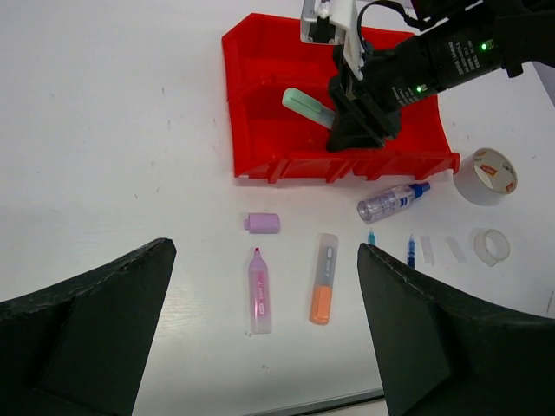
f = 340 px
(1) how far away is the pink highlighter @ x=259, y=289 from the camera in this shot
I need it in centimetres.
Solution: 41.1 centimetres.
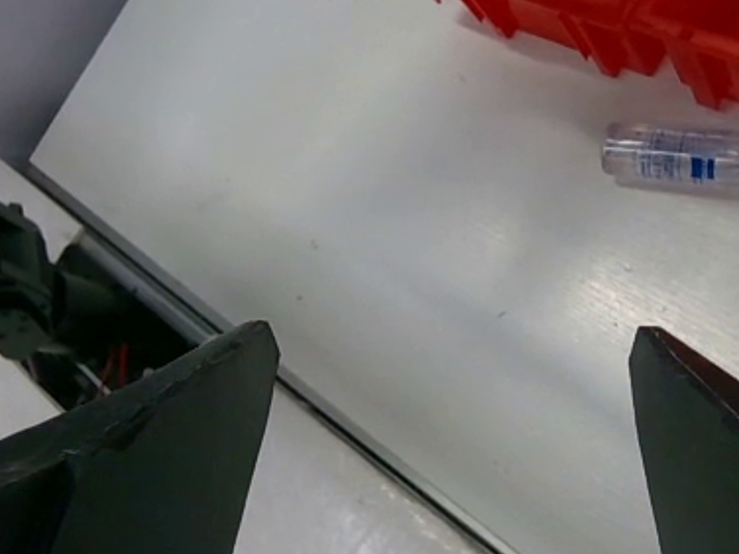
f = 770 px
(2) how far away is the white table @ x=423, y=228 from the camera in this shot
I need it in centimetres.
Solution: 52.2 centimetres.
